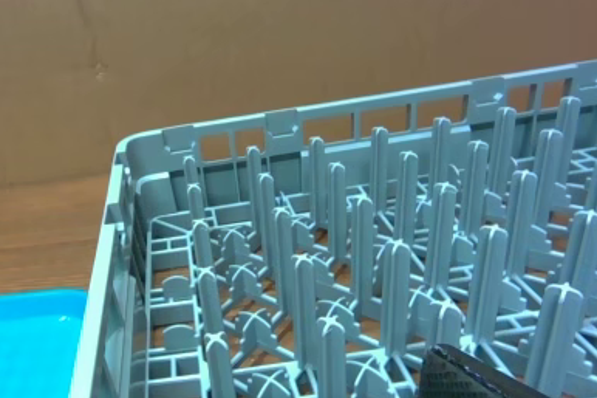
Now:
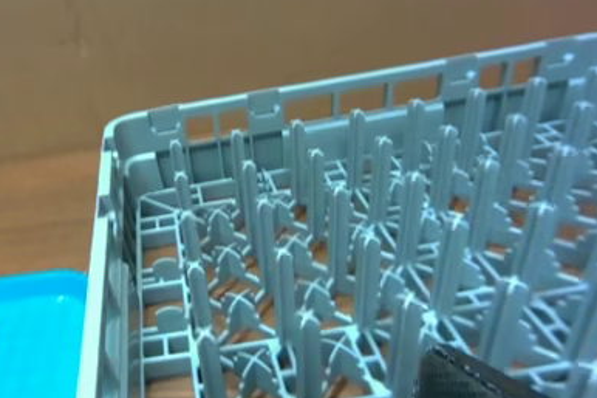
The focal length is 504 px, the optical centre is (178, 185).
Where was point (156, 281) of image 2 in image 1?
[166, 300]
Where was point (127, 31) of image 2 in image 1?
[144, 56]
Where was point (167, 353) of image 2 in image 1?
[175, 375]
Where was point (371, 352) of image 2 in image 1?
[402, 378]
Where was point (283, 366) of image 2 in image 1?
[303, 392]
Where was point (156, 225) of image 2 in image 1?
[168, 246]
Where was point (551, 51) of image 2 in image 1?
[582, 74]
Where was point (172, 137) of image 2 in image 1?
[186, 154]
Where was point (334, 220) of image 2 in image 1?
[357, 237]
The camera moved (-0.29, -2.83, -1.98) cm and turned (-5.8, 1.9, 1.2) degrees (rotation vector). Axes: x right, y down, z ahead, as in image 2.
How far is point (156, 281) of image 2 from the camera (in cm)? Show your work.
In image 1: (166, 300)
Lens distortion: small
Without the rotation = (166, 300) rotated by (5.8, -1.9, -1.2) degrees = (151, 248)
Shift in y = 248 - 281 = -33 px
Pixels from centre = 248 - 185 = 63 px
Depth = (focal length * move down - pixels from centre * move ahead) / shift = (504 * (-2.83) - 63 * (-1.98)) / (-33) = (-1426.32 - (-124.74)) / (-33) = -1301.58 / (-33) = 39.4 cm
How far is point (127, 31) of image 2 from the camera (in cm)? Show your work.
In image 1: (144, 56)
Lens distortion: small
Without the rotation = (144, 56) rotated by (5.8, -1.9, -1.2) degrees = (122, 0)
Shift in y = 0 - 31 = -31 px
Pixels from centre = 0 - 185 = -185 px
Depth = (focal length * move down - pixels from centre * move ahead) / shift = (504 * (-2.83) - (-185) * (-1.98)) / (-31) = (-1426.32 - 366.3) / (-31) = -1792.62 / (-31) = 57.8 cm
